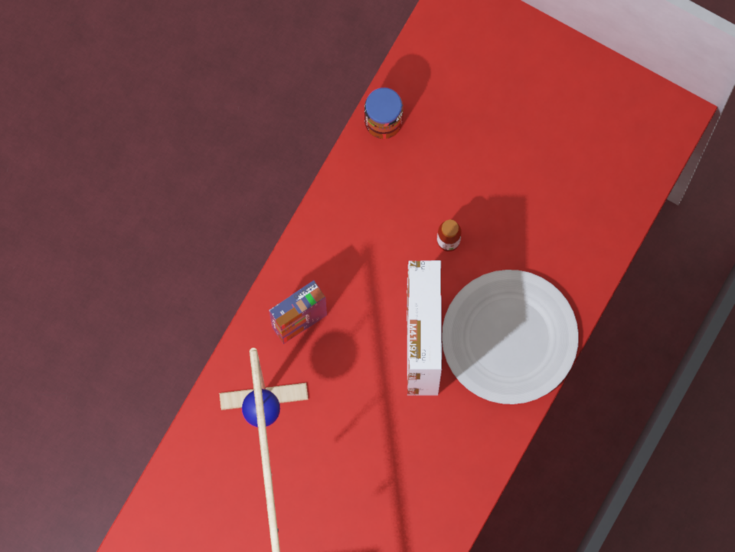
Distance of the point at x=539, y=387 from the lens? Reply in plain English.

Along the camera's viewing axis, the point at x=539, y=387 is 5.27 meters out.

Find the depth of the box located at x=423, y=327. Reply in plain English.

The image puts the box located at x=423, y=327 at a depth of 5.02 meters.

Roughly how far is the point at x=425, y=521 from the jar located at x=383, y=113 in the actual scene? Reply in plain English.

Measured in 3D, the distance from the point at x=425, y=521 to the jar located at x=383, y=113 is 0.75 meters.

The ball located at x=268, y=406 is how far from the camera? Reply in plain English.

By my estimate, the ball located at x=268, y=406 is 4.91 meters from the camera.

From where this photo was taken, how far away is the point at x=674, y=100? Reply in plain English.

The camera depth at the point at x=674, y=100 is 5.39 meters.

